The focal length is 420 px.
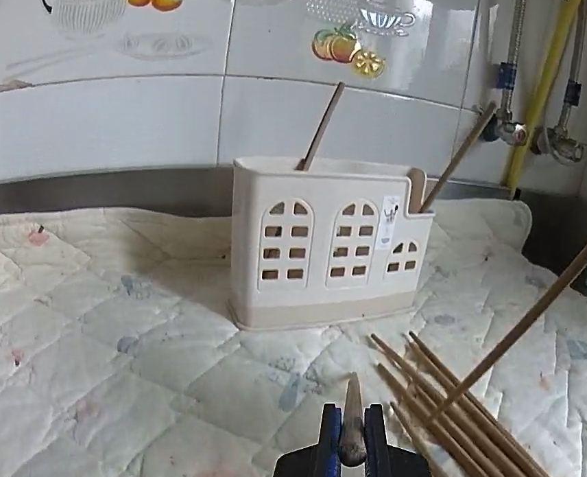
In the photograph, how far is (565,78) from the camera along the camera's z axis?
1.797 ft

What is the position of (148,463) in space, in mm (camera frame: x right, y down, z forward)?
(-92, 129, 217)

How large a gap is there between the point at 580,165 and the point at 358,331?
1.965 feet

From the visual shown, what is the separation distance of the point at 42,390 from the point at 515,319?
1.540ft

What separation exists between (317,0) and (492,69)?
0.280 m

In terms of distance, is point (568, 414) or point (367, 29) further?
point (367, 29)

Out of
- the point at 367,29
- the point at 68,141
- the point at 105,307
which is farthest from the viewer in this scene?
the point at 367,29

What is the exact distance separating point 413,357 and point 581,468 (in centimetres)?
17.3

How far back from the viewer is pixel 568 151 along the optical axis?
55.1 cm

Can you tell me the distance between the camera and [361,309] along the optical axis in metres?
0.399

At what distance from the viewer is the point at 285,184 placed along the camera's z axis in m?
0.333

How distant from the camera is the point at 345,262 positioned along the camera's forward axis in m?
0.375

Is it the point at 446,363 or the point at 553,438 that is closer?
the point at 553,438

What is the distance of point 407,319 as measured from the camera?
0.406 meters

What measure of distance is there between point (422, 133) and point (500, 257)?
0.231 meters

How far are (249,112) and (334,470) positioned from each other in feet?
1.506

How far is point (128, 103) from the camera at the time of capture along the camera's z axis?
447 millimetres

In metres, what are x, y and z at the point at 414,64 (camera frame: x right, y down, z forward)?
(0.152, -0.240, 0.520)

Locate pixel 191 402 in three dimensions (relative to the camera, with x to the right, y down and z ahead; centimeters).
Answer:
(-7.4, 11.0, 27.2)

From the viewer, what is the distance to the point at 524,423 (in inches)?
10.34

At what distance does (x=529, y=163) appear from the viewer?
2.031ft

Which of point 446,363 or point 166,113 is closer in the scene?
point 446,363

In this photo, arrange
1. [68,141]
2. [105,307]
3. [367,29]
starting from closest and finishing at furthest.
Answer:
[105,307], [68,141], [367,29]
